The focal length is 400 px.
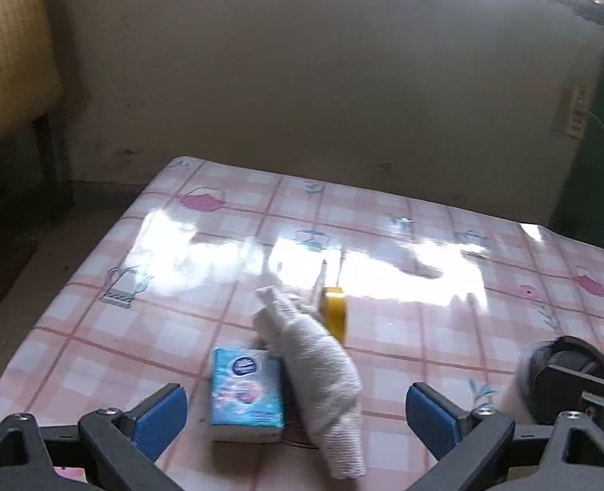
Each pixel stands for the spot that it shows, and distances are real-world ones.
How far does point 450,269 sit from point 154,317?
34.6 cm

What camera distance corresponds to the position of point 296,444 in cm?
27.5

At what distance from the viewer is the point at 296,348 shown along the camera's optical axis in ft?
0.953

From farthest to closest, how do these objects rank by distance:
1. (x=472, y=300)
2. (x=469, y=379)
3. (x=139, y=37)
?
(x=139, y=37), (x=472, y=300), (x=469, y=379)

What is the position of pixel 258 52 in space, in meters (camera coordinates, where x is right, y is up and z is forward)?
(-0.117, 0.537, 1.012)

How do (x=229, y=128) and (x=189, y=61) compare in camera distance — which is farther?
(x=229, y=128)

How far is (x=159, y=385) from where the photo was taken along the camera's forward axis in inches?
11.73

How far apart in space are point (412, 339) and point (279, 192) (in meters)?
0.294

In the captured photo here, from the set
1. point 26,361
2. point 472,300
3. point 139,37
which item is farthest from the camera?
point 139,37

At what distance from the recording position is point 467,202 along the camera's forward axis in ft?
4.042

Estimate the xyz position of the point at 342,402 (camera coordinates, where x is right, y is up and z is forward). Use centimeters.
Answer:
(3.0, -11.1, 26.9)

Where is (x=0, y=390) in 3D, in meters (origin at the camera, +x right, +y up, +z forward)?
(-0.260, -0.115, 0.256)

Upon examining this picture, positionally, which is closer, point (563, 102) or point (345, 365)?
point (345, 365)

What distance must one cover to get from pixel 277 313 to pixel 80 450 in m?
0.231

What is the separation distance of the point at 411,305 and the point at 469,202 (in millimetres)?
945

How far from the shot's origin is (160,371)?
12.22 inches

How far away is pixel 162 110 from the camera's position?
1.109 m

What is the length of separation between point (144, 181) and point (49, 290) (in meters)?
0.479

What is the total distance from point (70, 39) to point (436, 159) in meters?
1.179

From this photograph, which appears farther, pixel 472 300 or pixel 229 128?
pixel 229 128

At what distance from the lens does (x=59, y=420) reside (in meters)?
0.250

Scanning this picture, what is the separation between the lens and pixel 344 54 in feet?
3.294

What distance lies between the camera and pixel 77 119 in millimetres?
1114
